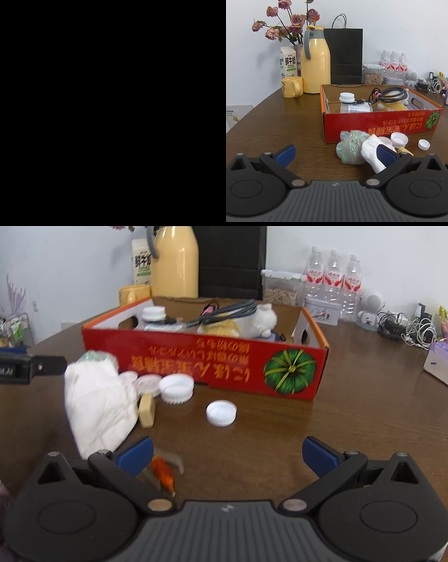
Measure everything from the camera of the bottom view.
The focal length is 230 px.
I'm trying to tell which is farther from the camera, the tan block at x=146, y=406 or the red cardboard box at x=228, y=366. I'd go with the red cardboard box.
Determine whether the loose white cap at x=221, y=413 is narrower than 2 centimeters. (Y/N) N
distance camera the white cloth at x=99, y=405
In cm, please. Maybe 20.4 centimeters.
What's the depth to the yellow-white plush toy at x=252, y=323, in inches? Somewhere near 12.8 inches.
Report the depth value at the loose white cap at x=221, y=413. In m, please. Looks like 0.231 meters.
